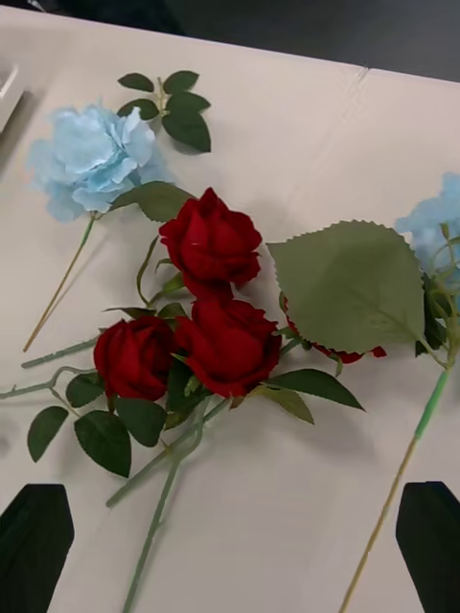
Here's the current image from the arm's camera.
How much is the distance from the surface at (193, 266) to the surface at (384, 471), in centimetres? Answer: About 22.0 centimetres
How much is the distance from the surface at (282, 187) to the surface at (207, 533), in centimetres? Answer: About 32.2 centimetres
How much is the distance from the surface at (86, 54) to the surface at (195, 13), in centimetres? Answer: About 133.3 centimetres
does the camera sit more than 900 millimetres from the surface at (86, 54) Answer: No
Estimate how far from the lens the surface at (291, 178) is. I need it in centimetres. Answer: About 36.9 centimetres
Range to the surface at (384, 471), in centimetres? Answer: About 27.9 centimetres
